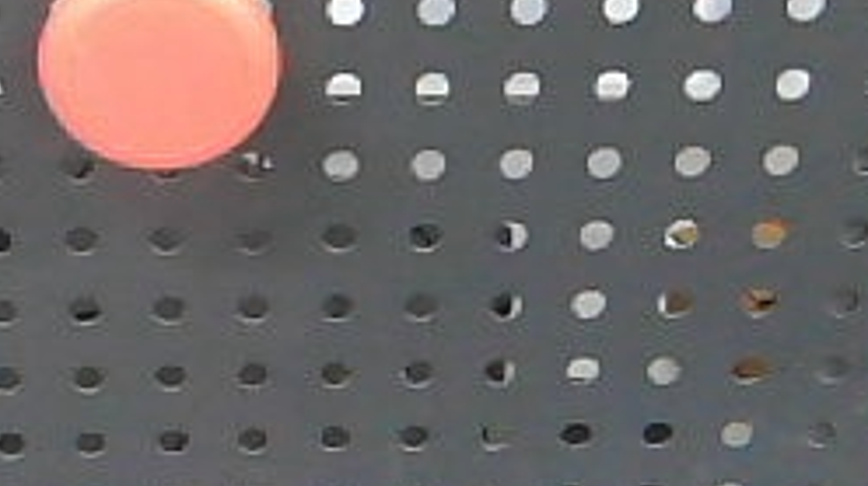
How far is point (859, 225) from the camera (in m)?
0.319
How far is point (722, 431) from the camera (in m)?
0.340
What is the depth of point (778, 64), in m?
0.302
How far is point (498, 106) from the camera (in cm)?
30.3
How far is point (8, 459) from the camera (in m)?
0.339
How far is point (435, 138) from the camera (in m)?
0.306
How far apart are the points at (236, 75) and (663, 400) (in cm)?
12.2
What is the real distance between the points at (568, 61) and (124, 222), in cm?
8.5
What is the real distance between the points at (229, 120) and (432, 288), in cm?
6.6
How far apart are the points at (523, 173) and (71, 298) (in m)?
0.087
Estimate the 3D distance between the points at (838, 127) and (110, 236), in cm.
13.3
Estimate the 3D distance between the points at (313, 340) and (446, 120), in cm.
5.3
